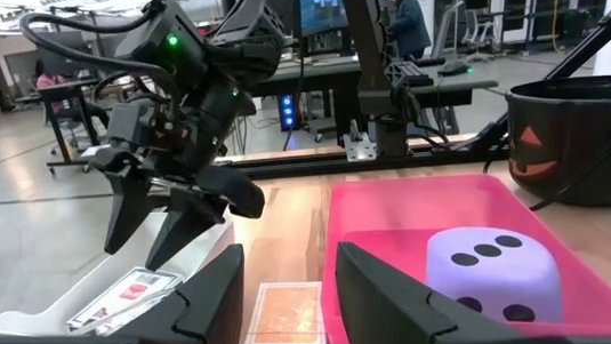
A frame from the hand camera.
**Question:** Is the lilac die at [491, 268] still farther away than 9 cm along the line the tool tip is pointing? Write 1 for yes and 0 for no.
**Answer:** 1

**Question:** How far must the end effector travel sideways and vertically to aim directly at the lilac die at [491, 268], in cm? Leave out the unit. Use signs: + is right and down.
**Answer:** (14.7, 7.7)

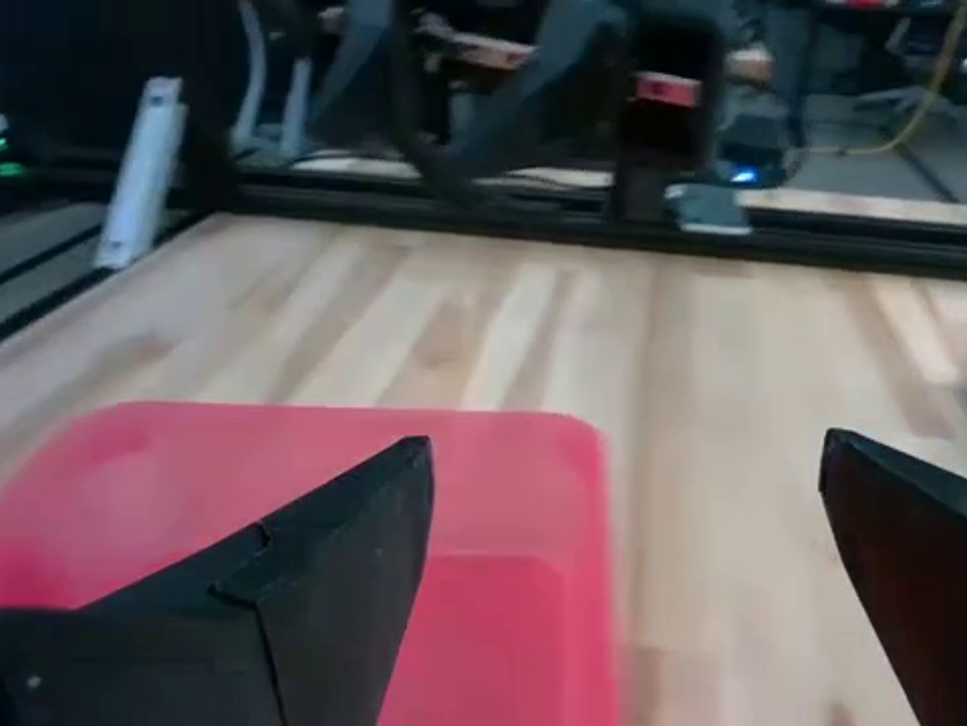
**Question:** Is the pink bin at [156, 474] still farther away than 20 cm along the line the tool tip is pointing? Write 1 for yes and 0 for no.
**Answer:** 0

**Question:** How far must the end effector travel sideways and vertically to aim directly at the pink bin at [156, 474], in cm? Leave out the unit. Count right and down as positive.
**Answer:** (-20.3, 9.7)

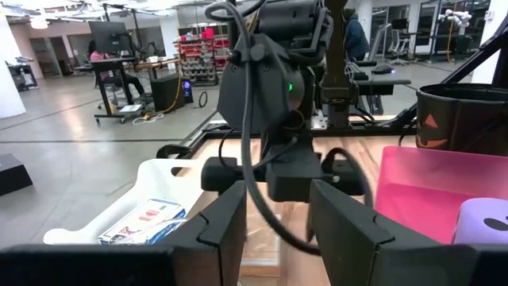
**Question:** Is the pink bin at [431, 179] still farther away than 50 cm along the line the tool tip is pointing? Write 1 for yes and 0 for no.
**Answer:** 0

